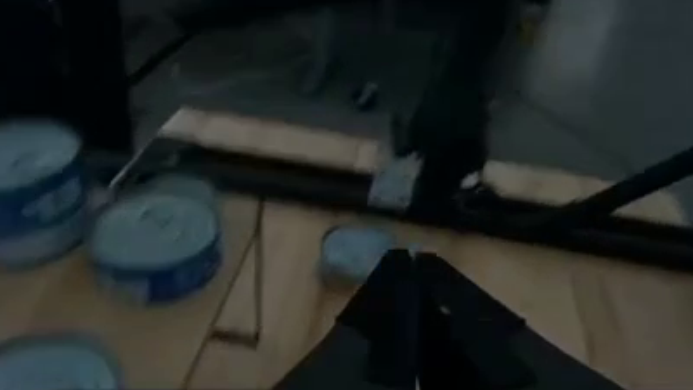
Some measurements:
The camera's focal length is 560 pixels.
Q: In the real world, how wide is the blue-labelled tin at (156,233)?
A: approximately 7.8 cm
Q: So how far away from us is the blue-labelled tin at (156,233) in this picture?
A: approximately 36.6 cm
